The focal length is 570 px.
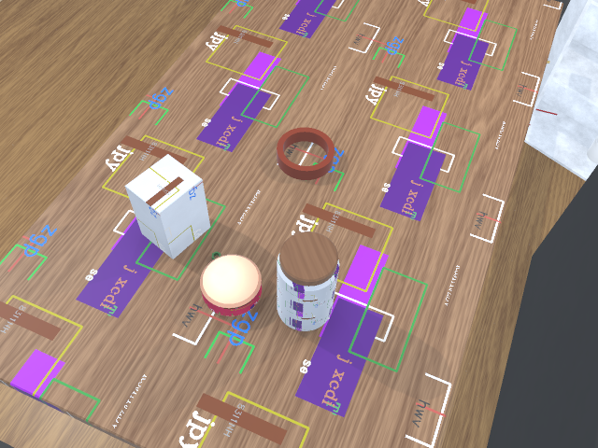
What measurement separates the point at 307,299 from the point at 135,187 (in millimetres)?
280

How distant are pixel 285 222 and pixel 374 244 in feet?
0.467

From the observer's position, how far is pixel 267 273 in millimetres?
843

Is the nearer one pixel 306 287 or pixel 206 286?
pixel 306 287

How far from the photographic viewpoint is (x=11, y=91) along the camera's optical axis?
234.2 centimetres

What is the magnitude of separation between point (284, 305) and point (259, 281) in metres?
0.066

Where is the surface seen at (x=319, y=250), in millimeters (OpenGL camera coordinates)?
(25, -33, -697)

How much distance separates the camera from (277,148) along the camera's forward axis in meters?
0.948

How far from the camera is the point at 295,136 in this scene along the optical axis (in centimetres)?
97.6

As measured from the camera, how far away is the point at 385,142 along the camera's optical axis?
997mm

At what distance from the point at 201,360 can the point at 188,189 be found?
9.08 inches

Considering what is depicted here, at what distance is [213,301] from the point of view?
778mm

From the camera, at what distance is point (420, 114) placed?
103.9 cm

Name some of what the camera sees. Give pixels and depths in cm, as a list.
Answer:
- box (169, 205): 76.1 cm
- can (231, 285): 79.1 cm
- jar (306, 280): 67.4 cm

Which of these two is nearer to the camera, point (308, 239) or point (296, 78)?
point (308, 239)

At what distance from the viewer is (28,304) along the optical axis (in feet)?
2.637

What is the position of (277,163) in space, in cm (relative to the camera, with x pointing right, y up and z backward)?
(-3.5, 10.1, -96.0)

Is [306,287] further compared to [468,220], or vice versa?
[468,220]
